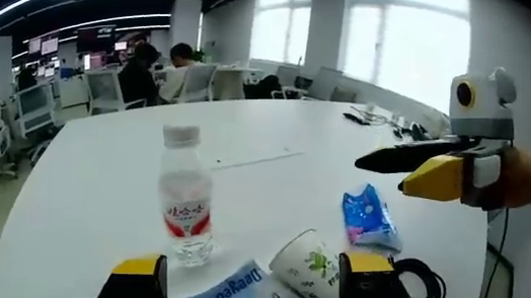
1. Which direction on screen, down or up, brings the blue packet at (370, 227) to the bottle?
up
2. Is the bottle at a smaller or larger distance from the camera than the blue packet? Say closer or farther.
closer
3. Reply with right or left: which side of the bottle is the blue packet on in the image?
right
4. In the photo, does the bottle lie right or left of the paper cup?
left
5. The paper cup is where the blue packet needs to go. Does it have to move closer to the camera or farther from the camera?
closer
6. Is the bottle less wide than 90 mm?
yes
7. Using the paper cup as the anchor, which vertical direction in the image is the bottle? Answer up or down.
up
